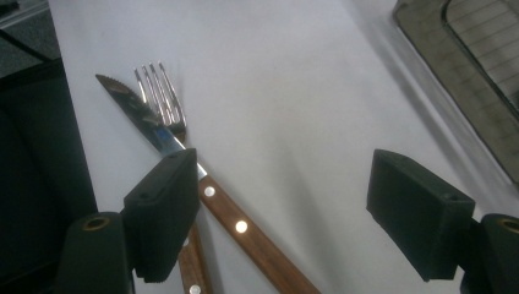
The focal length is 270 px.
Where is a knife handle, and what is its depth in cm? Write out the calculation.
Pixel: (282, 272)
Edge pixels: (244, 250), (263, 233)
Apparent span = √((263 − 244)² + (250 − 233)²) = 25 px
Real span ≈ 1.4 cm
Depth = focal length × real span ÷ apparent span = 270 × 1.4 ÷ 25 = 15.1 cm
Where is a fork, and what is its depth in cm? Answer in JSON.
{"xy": [160, 101], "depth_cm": 18.6}
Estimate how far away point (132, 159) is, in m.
0.176
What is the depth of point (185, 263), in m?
0.145
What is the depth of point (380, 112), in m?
0.172
